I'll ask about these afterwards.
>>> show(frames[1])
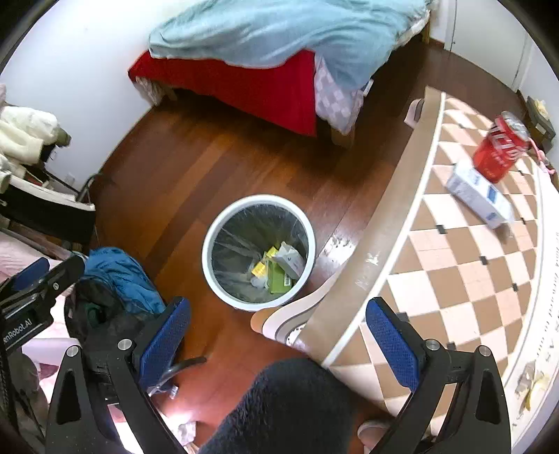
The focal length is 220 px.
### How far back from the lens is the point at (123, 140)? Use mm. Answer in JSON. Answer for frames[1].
{"estimate_mm": 1177}

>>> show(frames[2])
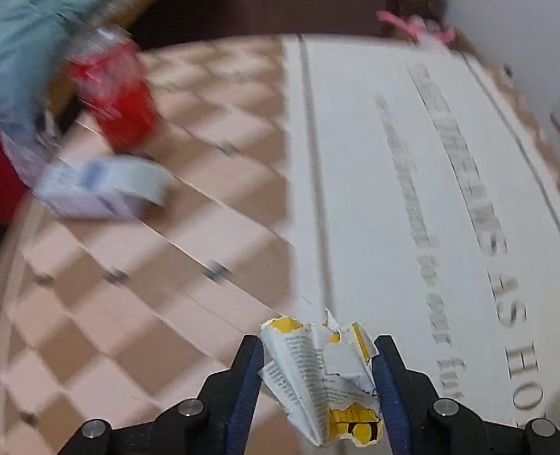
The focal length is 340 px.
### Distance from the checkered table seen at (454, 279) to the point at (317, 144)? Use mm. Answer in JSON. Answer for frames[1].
{"estimate_mm": 746}

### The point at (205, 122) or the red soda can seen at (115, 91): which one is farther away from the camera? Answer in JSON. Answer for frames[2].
{"estimate": "point at (205, 122)"}

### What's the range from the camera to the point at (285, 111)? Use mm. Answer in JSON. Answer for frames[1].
{"estimate_mm": 661}

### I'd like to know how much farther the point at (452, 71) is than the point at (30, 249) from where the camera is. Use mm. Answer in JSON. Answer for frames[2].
{"estimate_mm": 96}

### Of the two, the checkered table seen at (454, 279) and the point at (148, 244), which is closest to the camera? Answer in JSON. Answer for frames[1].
{"estimate": "checkered table seen at (454, 279)"}

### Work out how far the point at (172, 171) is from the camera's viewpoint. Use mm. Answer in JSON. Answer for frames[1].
{"estimate_mm": 952}

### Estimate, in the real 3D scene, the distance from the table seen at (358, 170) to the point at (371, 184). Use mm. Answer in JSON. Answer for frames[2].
{"estimate_mm": 17}

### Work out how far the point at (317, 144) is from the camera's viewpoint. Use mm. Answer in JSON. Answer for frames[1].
{"estimate_mm": 801}

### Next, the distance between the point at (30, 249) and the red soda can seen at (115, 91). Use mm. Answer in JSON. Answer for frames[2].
{"estimate_mm": 163}

